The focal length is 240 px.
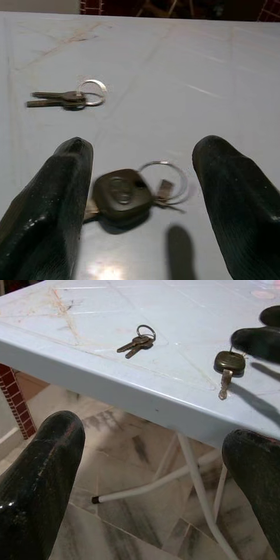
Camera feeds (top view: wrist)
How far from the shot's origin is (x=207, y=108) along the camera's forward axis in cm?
23.3

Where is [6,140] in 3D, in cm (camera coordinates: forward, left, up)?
(15.9, 9.2, -0.1)

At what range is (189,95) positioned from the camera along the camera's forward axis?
0.809 ft

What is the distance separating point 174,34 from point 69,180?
1.268 ft

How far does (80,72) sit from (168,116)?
4.23 inches

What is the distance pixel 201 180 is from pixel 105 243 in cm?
6.1

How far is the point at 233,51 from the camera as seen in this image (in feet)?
1.23

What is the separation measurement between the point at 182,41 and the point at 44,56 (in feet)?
0.71

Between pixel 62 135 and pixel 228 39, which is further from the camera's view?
pixel 228 39

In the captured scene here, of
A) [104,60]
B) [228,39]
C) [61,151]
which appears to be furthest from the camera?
[228,39]

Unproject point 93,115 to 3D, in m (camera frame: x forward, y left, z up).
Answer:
(0.196, 0.039, 0.021)

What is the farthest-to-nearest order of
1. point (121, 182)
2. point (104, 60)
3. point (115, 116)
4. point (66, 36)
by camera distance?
point (66, 36)
point (104, 60)
point (115, 116)
point (121, 182)

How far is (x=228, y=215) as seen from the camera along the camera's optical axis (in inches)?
2.79

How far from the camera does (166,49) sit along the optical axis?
0.34 metres

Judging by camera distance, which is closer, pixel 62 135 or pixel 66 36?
pixel 62 135

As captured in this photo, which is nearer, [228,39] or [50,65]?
[50,65]

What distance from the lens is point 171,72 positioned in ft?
0.92

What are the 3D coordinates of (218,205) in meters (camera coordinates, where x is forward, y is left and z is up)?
(0.078, -0.025, -0.021)

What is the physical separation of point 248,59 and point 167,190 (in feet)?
0.97

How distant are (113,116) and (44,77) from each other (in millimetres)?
90

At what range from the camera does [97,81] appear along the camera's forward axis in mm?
226

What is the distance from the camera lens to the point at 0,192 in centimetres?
13.0

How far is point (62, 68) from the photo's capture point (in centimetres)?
24.7
